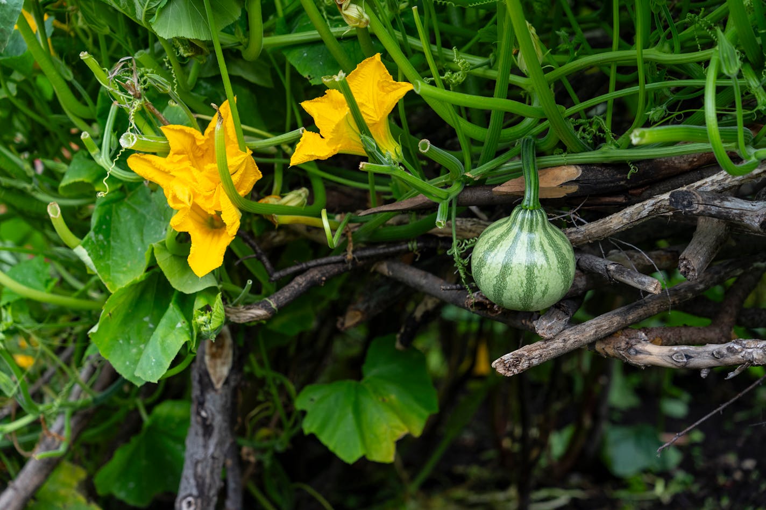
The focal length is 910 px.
Find the distance between the twig at (364, 255) and the surface at (689, 171).
[A] 24.1 inches
[B] 12.2 inches
[C] 47.8 inches
-> B
Find the distance between the small green leaf in background at (371, 405) and the green striped gourd at (523, 251).
[A] 15.9 inches
[B] 10.6 inches
[C] 4.6 inches
[D] 7.0 inches
-> A
Find the distance between the surface at (509, 289) and the surface at (501, 179).
[A] 2.8 inches
[B] 8.0 inches
[C] 4.7 inches
-> C
The small green leaf in background at (371, 405) vs the green striped gourd, which is nearer the lens?
[A] the green striped gourd
[B] the small green leaf in background
-> A
Guess how far the twig at (364, 255) is from the lens.
[A] 34.6 inches
[B] 79.1 inches
[C] 119.5 inches
[D] 52.3 inches
-> A
